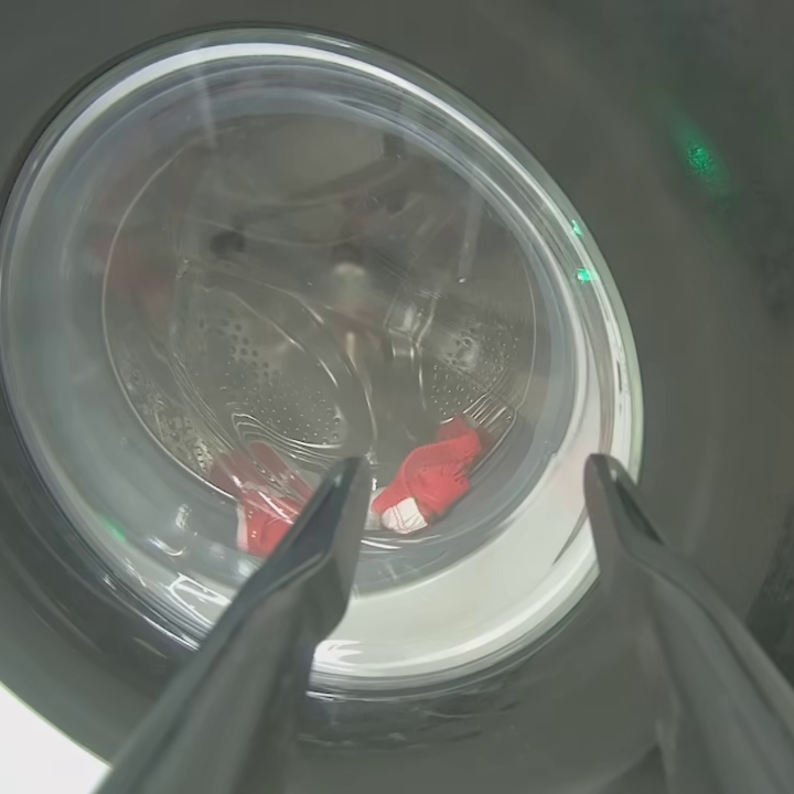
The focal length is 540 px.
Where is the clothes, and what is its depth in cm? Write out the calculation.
Position in the image: (431, 475)
Opposite edges: (407, 457), (454, 504)
Size in pixels = √((454 - 407)² + (504 - 457)²) = 66 px
Real size ≈ 5.1 cm
Depth = focal length · real size / size in pixels = 540 · 5.1 / 66 = 41.7 cm
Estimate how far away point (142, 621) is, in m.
0.324
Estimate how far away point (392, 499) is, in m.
0.412
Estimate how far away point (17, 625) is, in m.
0.296
